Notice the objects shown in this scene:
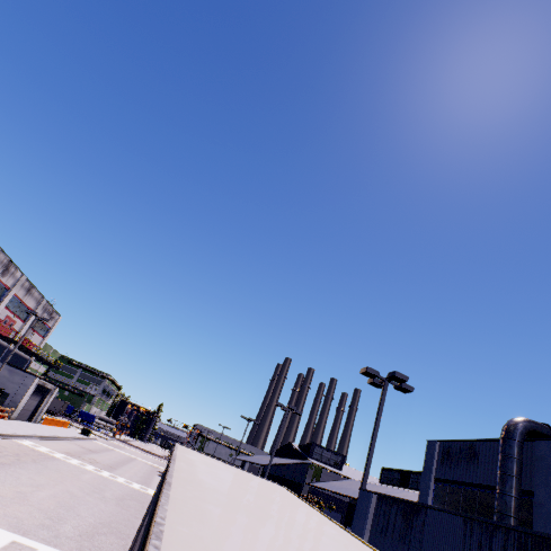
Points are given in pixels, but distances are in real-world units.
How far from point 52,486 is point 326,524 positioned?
20.5 meters

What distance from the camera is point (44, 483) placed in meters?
18.3

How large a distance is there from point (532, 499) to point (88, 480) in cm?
2627

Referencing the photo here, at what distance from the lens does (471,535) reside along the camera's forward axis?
8.62 m

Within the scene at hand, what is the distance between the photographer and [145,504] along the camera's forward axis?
23.7m

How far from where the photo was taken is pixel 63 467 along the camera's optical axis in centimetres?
2501

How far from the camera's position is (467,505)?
61.6 ft

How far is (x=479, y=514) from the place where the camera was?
17.8m

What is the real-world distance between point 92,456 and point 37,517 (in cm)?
2795

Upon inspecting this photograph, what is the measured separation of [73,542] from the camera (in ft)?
39.7

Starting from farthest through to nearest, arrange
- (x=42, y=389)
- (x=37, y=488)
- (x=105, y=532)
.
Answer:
1. (x=42, y=389)
2. (x=37, y=488)
3. (x=105, y=532)

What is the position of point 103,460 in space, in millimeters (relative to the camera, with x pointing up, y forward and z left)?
(-20360, 37494, 18904)

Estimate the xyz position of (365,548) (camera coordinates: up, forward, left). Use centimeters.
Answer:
(-327, 408, -107)

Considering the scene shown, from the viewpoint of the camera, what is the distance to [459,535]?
893cm

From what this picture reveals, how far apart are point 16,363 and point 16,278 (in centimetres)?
1560

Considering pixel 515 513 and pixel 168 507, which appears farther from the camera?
pixel 515 513

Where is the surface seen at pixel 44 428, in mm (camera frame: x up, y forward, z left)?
(-18983, 42219, 28399)

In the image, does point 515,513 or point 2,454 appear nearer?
point 515,513

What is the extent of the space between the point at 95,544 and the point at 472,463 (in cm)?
1912

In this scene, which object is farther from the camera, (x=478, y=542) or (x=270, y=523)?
(x=478, y=542)

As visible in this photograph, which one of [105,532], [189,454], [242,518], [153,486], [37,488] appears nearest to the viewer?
[242,518]

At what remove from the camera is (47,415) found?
70.0 m

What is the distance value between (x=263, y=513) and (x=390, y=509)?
10.7 metres
